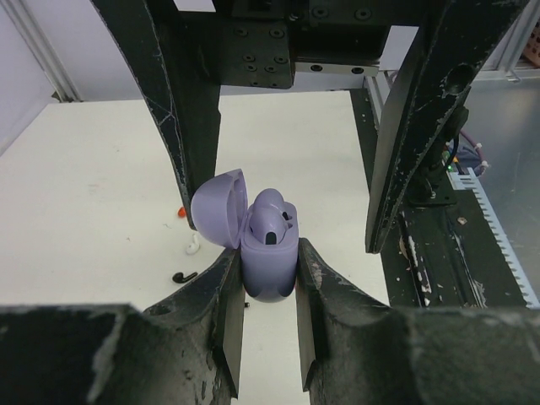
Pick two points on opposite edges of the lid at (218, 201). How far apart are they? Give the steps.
Actual size ≈ 2.6 cm
Edge pixels: (218, 175), (218, 245)
Size in pixels = 245 - 175 = 70 px
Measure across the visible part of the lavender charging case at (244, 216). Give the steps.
Actual size ≈ 4.7 cm
Edge pixels: (214, 178), (295, 280)
Size in pixels = √((295 - 214)² + (280 - 178)²) = 130 px
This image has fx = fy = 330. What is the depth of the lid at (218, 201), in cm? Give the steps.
Depth = focal length × actual size / size in pixels = 330 × 2.6 / 70 = 12.3 cm
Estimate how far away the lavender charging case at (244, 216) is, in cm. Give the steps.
Depth = focal length × actual size / size in pixels = 330 × 4.7 / 130 = 11.9 cm
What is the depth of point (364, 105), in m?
0.678
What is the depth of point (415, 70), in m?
0.101
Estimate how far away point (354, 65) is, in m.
0.154
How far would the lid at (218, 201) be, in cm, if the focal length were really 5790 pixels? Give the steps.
Depth = focal length × actual size / size in pixels = 5790 × 2.6 / 70 = 215.1 cm
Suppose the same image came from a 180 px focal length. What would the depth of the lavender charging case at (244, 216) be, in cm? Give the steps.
Depth = focal length × actual size / size in pixels = 180 × 4.7 / 130 = 6.5 cm
